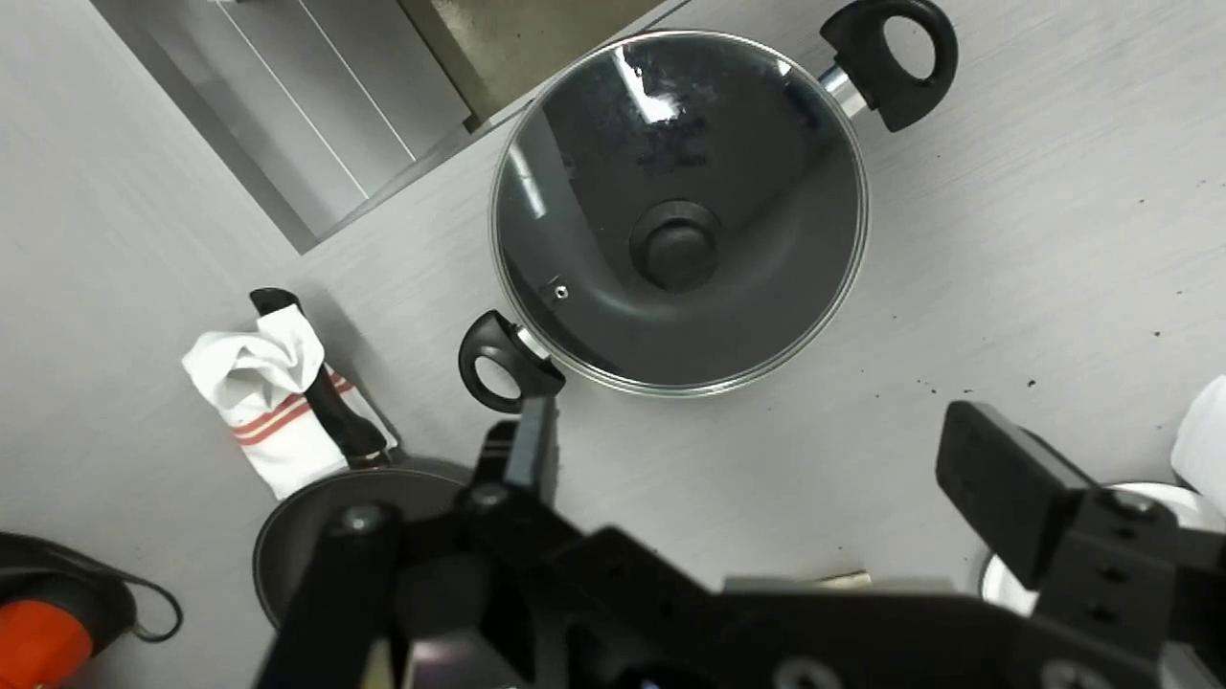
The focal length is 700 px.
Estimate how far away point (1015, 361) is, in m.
0.61
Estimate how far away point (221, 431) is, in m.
0.70
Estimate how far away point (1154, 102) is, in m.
0.51
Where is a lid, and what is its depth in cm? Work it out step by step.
Position in the image: (594, 202)
Opposite edges: (490, 213), (869, 213)
Apparent span = 869 - 490 = 379 px
Actual span ≈ 24.6 cm
Depth = focal length · actual span / apparent span = 700 · 24.6 / 379 = 45.4 cm
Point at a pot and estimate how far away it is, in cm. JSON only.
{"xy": [896, 71], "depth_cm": 40.7}
